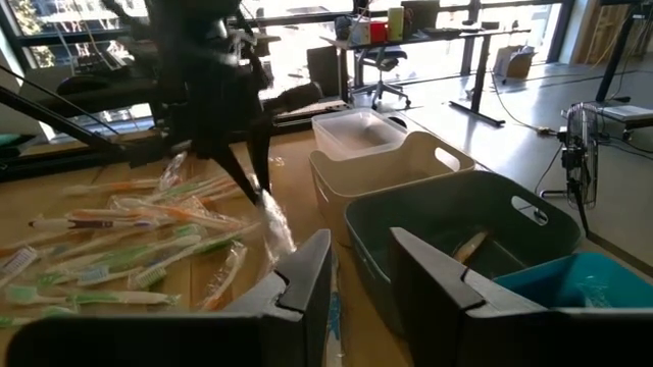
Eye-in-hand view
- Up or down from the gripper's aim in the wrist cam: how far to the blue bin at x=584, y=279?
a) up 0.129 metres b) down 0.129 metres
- b) down 0.129 metres
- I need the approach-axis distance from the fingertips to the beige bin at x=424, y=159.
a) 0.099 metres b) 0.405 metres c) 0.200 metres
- b) 0.405 metres
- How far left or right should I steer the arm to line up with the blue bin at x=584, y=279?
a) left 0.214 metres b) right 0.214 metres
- b) right 0.214 metres
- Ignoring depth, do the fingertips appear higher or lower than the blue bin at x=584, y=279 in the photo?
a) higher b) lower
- a) higher
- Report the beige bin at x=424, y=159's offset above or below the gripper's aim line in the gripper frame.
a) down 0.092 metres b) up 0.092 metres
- a) down 0.092 metres
